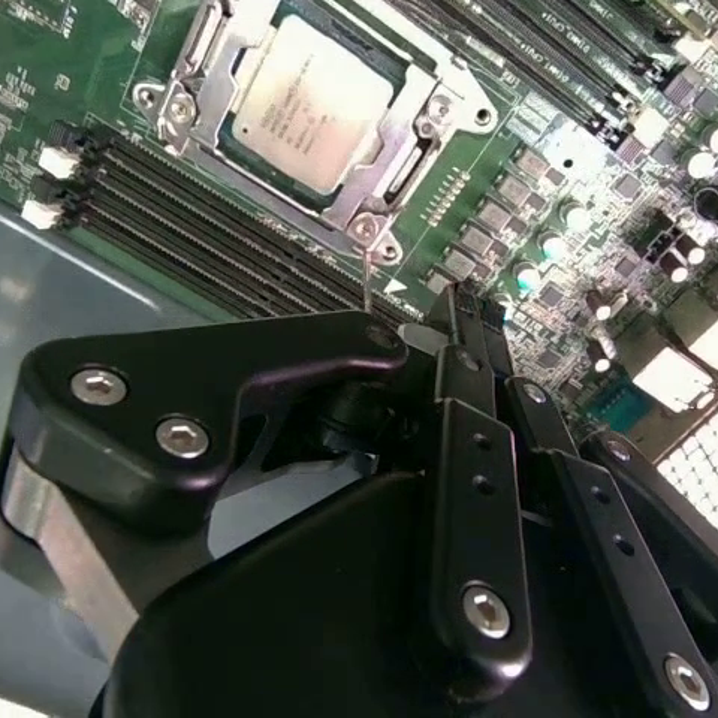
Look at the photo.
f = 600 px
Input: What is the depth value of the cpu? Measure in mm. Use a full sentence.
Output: The distance from the camera to the cpu is 183 millimetres.
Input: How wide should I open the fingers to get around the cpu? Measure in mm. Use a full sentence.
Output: The estimated width of the cpu is 40 millimetres.
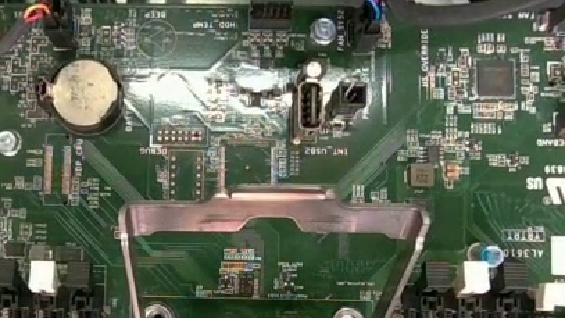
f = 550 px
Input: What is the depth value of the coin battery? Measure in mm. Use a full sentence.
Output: The distance from the camera to the coin battery is 161 millimetres.
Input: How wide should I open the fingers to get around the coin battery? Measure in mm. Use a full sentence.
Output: The estimated width of the coin battery is 22 millimetres.
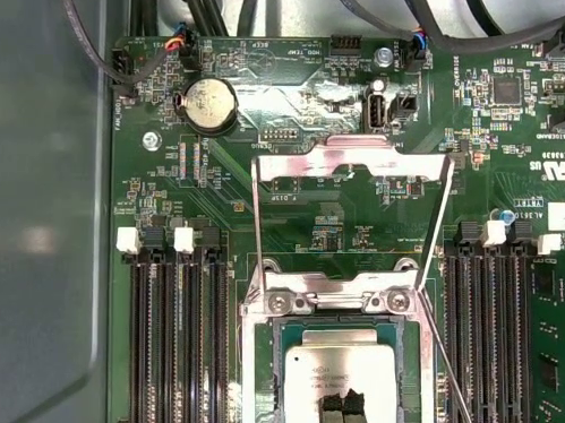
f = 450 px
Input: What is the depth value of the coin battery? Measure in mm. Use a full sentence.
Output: The distance from the camera to the coin battery is 176 millimetres.
